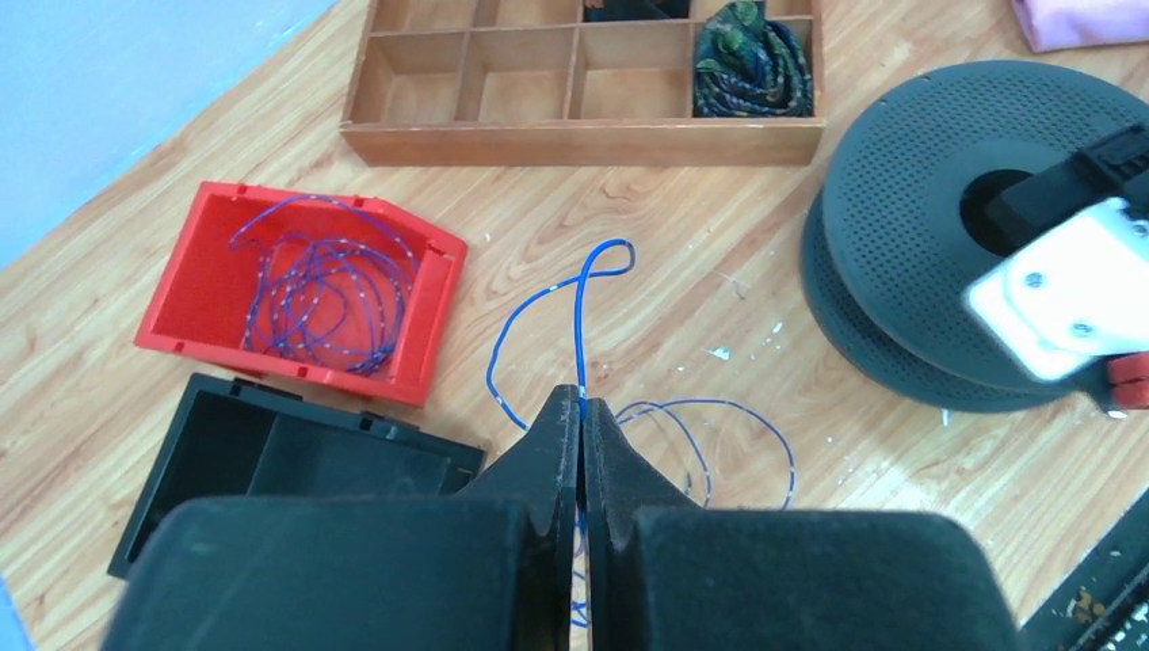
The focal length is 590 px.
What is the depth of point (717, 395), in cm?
38.5
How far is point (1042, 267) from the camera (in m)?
0.189
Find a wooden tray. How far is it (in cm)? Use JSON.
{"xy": [496, 82], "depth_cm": 48.0}
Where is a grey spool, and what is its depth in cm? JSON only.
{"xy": [983, 121], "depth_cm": 34.4}
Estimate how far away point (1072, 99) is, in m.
0.340
